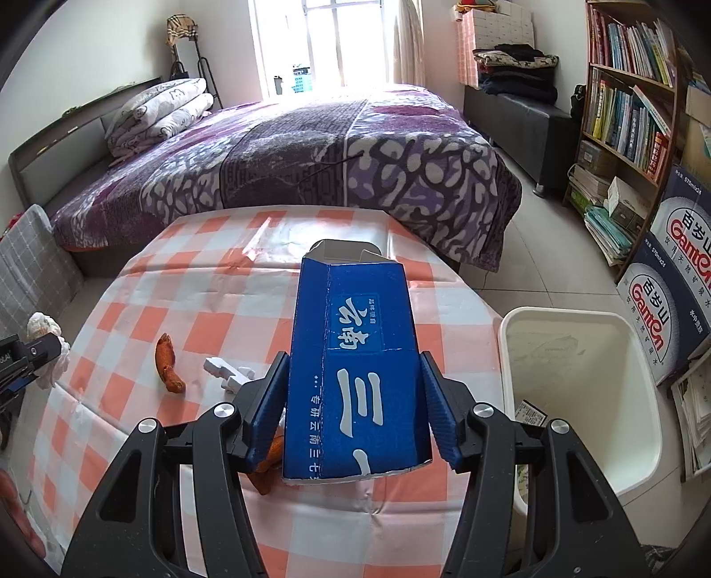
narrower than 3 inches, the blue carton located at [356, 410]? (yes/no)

Yes

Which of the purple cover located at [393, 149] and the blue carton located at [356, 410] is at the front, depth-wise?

The blue carton

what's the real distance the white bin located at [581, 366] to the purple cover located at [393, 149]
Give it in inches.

18.2 inches

